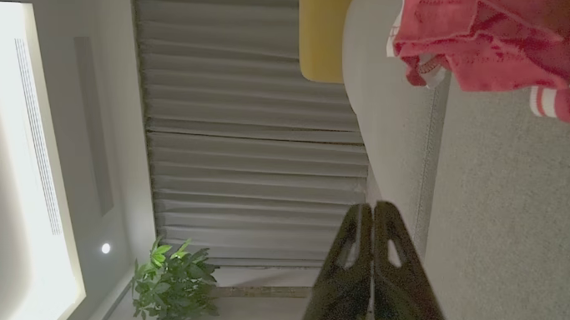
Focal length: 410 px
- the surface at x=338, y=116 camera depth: 3.75 metres.
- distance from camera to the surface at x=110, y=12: 3.65 metres.
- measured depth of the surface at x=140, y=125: 3.92 metres.
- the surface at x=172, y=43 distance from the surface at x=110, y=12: 0.50 metres.
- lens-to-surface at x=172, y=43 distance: 3.74 metres.
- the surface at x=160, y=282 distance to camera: 3.43 metres.
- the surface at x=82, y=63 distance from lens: 3.52 metres.
